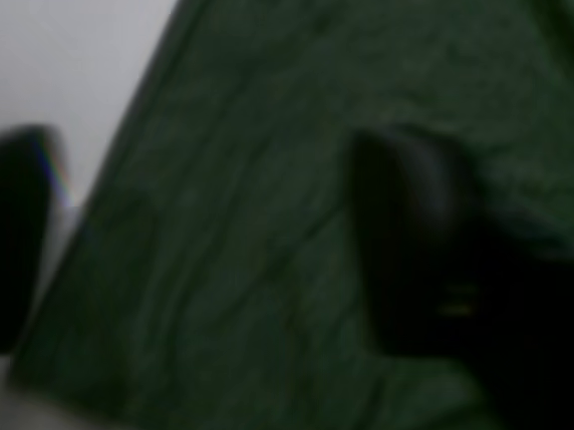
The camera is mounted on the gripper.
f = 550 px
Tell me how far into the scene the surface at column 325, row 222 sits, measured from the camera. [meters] 0.196 m
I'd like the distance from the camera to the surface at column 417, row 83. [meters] 0.215 m
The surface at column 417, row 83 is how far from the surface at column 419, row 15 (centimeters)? 2.6 cm
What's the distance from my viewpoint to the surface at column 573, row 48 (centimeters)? 23.9 cm
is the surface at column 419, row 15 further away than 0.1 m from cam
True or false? true
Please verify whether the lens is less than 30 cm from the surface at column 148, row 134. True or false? true
